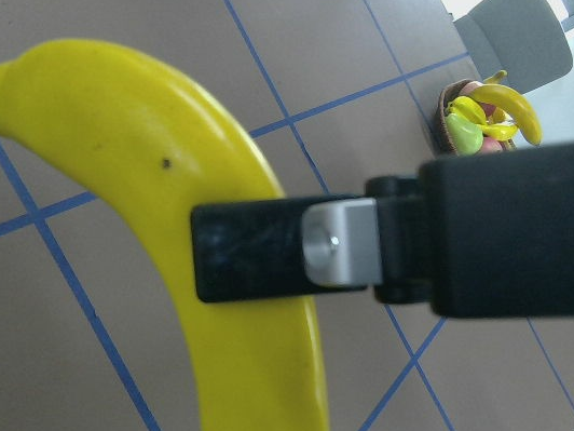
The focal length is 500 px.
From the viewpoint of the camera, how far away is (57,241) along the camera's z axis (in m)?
0.448

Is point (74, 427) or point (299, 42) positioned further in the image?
point (299, 42)

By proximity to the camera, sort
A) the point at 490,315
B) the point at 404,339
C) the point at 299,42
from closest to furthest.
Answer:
the point at 490,315 < the point at 404,339 < the point at 299,42

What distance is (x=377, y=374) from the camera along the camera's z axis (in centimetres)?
68.5

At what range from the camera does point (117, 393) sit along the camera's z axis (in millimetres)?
439

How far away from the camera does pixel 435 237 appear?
131 mm

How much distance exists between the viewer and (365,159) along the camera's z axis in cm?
83.7

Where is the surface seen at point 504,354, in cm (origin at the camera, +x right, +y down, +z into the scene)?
(40.6, 26.0, 94.4)

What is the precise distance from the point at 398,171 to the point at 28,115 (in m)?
0.764

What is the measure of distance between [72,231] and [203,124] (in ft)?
1.082

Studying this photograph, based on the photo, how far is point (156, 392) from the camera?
46.5cm

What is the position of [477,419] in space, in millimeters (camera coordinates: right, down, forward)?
(310, 332, 818)

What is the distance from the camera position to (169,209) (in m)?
0.181

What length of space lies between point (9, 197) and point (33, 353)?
0.452 ft

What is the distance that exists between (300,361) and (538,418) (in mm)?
971

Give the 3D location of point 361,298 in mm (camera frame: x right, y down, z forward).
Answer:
(107, 119, 715)

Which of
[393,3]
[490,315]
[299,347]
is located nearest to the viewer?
[490,315]

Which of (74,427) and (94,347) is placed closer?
(74,427)

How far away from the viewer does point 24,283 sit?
1.368ft

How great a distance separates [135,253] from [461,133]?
71.7cm

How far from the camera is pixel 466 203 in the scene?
0.126 metres

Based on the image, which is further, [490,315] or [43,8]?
[43,8]

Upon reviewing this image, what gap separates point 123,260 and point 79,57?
0.327 metres
